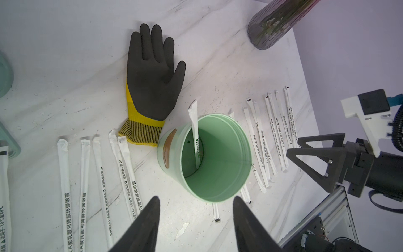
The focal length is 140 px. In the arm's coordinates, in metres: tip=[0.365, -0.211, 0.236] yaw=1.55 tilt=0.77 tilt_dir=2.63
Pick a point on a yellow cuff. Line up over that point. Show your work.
Yellow cuff: at (145, 131)
Where the gripper would land: (154, 170)
Gap right in the picture ≈ -0.023 m
Gap up in the picture ≈ 0.072 m
Picture right, in the arm's axes = (cos(yaw), sin(yaw)) = (cos(1.55), sin(1.55)) = (0.021, 1.000)
Picture up, in the arm's axes = (-sin(yaw), cos(yaw)) = (-1.000, 0.021)
Move = gap right × picture right + gap up × picture up = -0.023 × (0.021, 1.000) + 0.072 × (-1.000, 0.021) = (-0.072, -0.021) m
Target = tip + move = (0.365, -0.211) + (-0.072, -0.021) = (0.293, -0.232) m
Distance to move = √((-0.072)² + (-0.021)²) = 0.075 m
Lined up before moving (within 0.02 m)? 0.075 ≥ 0.02, so no
